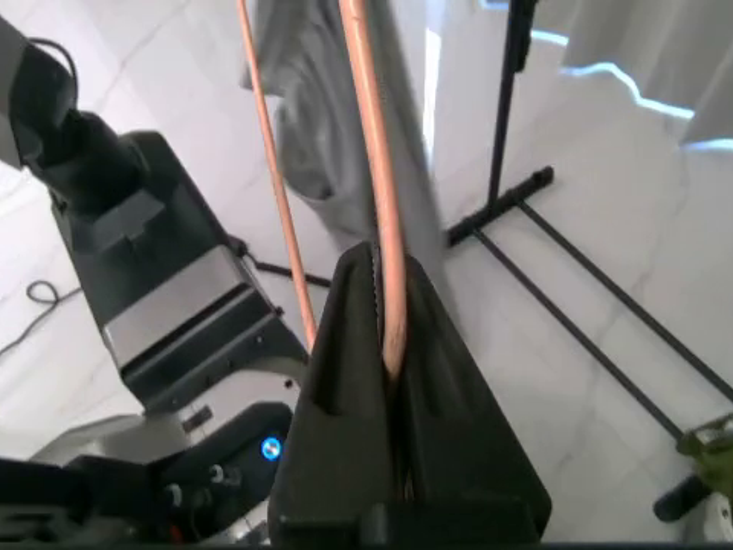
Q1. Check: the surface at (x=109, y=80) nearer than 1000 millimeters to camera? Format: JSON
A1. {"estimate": false}

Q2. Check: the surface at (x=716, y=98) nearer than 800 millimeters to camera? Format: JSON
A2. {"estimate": false}

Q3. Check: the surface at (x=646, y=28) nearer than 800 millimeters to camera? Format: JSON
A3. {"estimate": false}

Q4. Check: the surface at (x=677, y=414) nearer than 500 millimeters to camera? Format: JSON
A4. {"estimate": false}

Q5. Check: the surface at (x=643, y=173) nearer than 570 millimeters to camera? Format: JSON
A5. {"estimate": false}

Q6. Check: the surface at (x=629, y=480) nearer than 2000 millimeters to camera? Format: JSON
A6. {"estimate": true}

